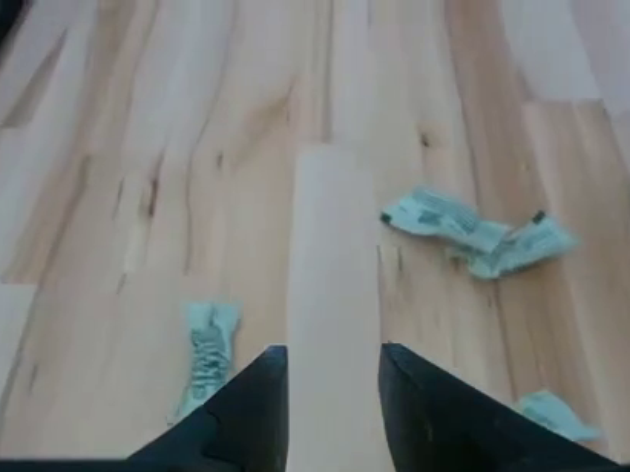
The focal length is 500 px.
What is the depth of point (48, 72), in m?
0.347
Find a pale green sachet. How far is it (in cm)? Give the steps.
Position in the image: (428, 213)
Edges: (396, 204), (501, 239)
Apparent size = √((501 − 396)² + (239 − 204)²) = 111 px
Physical size ≈ 5.3 cm
Depth = focal length × physical size / apparent size = 500 × 5.3 / 111 = 23.9 cm
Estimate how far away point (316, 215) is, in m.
0.263
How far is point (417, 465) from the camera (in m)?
0.082
